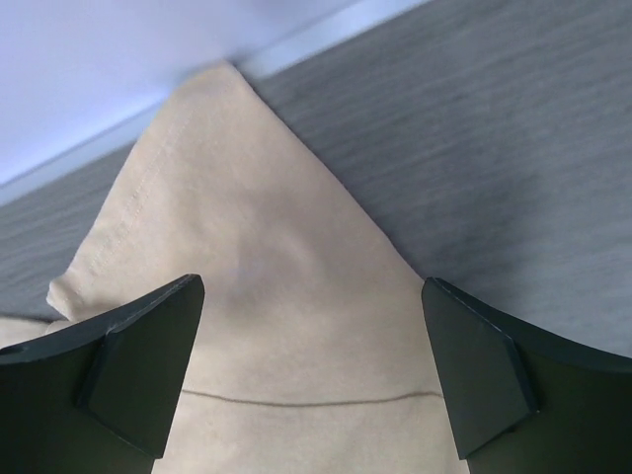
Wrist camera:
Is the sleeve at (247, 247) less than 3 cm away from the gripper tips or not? no
